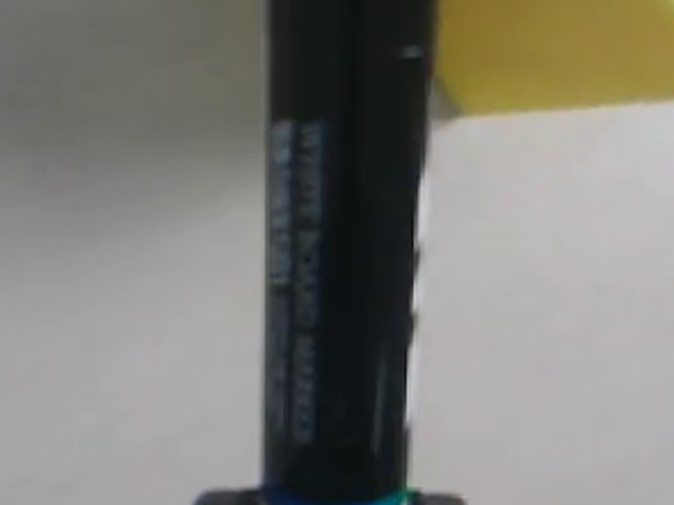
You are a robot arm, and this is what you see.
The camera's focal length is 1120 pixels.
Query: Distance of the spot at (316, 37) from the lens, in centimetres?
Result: ~8.4 centimetres
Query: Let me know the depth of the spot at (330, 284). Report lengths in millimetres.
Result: ~90 millimetres
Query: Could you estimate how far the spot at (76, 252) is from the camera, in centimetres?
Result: ~16.2 centimetres
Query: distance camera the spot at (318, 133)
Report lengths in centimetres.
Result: ~8.6 centimetres
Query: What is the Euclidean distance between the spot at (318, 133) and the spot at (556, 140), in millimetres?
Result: ~116 millimetres
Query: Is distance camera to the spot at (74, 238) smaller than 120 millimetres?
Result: nope
